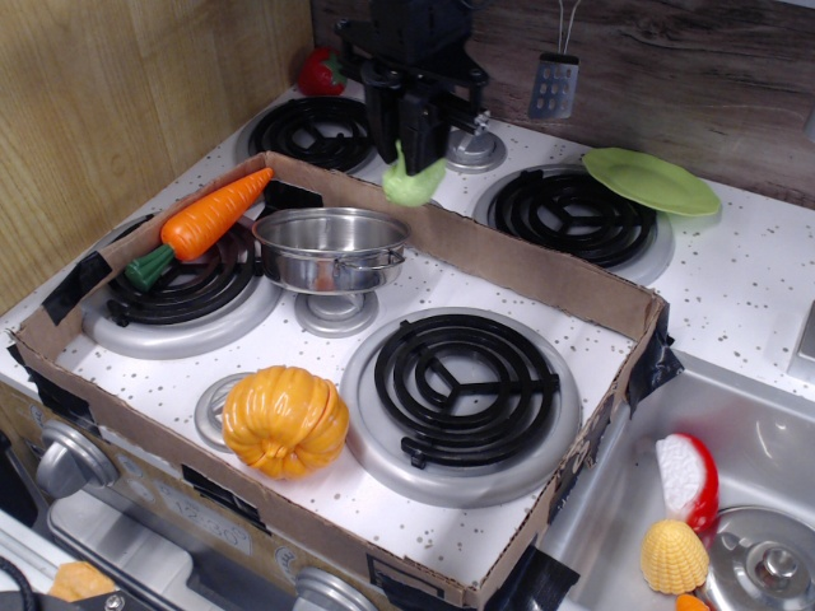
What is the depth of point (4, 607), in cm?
26.4
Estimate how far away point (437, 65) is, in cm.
37.7
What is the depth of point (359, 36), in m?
0.404
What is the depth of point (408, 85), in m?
0.400
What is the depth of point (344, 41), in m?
0.419
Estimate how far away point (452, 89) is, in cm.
39.7
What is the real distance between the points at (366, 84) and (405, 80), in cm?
2.1
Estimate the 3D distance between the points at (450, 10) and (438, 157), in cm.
8.1
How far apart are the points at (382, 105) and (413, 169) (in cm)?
3.8
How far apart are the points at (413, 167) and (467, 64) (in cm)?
6.6
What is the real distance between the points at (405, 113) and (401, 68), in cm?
2.4
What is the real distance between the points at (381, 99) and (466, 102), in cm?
4.9
